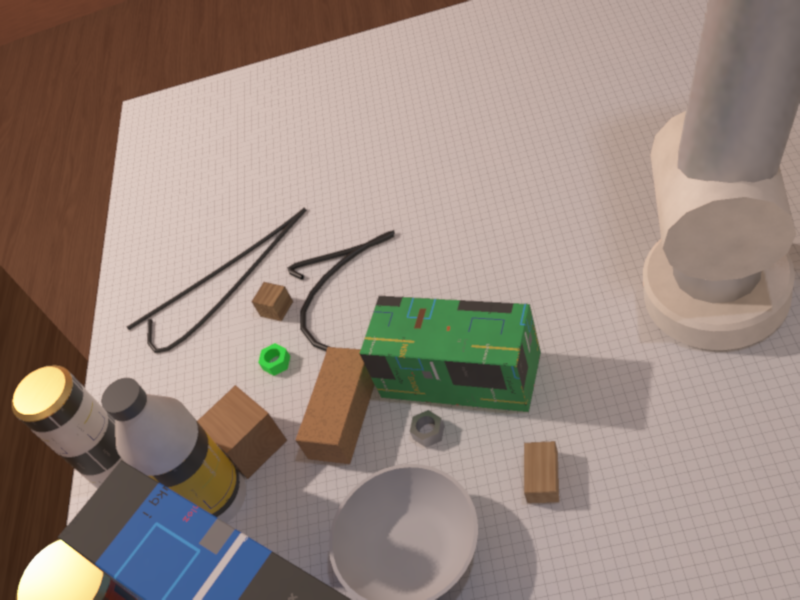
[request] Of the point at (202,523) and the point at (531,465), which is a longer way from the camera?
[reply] point at (531,465)
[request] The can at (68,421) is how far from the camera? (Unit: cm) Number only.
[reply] 74.1
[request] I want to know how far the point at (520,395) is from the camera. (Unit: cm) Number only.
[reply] 74.9
